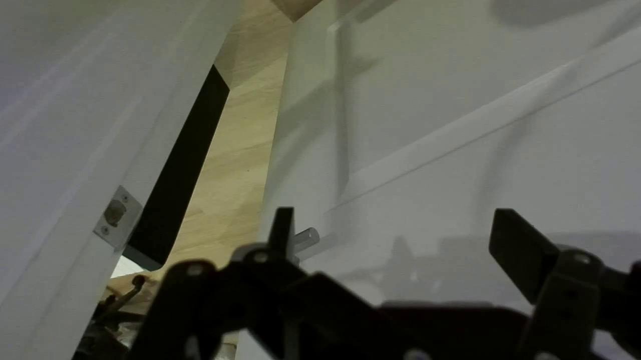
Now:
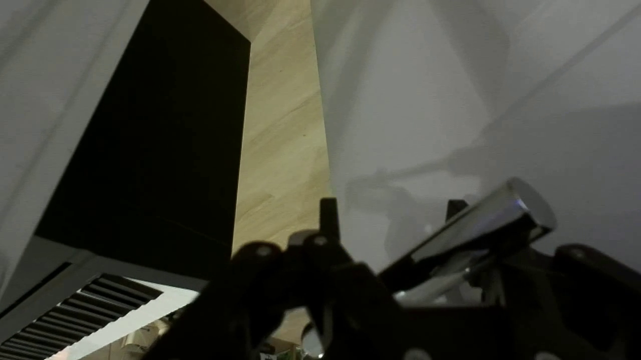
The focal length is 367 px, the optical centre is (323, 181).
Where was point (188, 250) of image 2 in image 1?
[146, 235]
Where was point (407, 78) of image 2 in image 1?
[311, 179]
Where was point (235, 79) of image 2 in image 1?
[211, 120]
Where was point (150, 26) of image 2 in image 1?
hidden
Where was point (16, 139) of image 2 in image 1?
[150, 169]
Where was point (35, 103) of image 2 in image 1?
[156, 154]
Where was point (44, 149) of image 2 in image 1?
[155, 173]
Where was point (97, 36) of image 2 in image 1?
[178, 124]
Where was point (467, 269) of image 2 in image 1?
on the gripper
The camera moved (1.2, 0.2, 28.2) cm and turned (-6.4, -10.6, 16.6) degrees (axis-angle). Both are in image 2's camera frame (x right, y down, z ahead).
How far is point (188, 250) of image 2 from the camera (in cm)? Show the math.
In image 1: (146, 235)
Lens distortion: small
Corrected for the turn = (146, 235) rotated by (6.4, 10.6, -16.6) degrees = (240, 227)
Parallax in x = 240 − 188 = 52 px
Pixels from centre = 240 − 323 = -83 px
Depth = (focal length × move right − pixels from centre × move ahead) ÷ parallax = (367 × 1.2 − (-83) × 28.2) ÷ 52 = (440.4 − (-2340.6)) ÷ 52 = 2781 ÷ 52 = 53.5 cm
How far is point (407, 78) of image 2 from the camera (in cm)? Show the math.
In image 1: (311, 179)
Lens distortion: small
Corrected for the turn = (311, 179) rotated by (6.4, 10.6, -16.6) degrees = (373, 132)
Parallax in y = 132 − 78 = 54 px
Pixels from centre = 132 − 181 = -49 px
Depth = (focal length × move down − pixels from centre × move ahead) ÷ parallax = (367 × 0.2 − (-49) × 28.2) ÷ 54 = (73.4 − (-1381.8)) ÷ 54 = 1455.2 ÷ 54 = 26.9 cm
